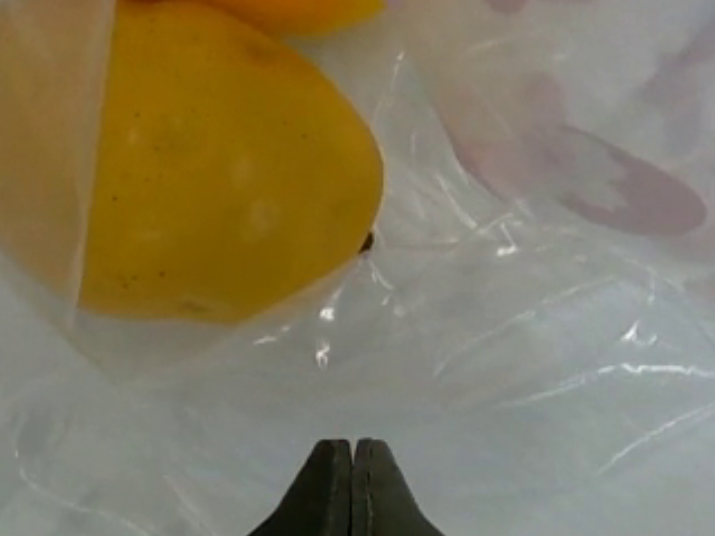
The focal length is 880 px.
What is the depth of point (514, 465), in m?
0.223
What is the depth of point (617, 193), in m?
0.221
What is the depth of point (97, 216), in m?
0.167
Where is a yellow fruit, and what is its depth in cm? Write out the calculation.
Location: (236, 169)
Edge pixels: (129, 318), (191, 5)
Size in the image = √((191 - 129)² + (318 - 5)²) = 319 px
True size ≈ 6.5 cm
Depth = focal length × true size / size in the image = 880 × 6.5 / 319 = 17.9 cm
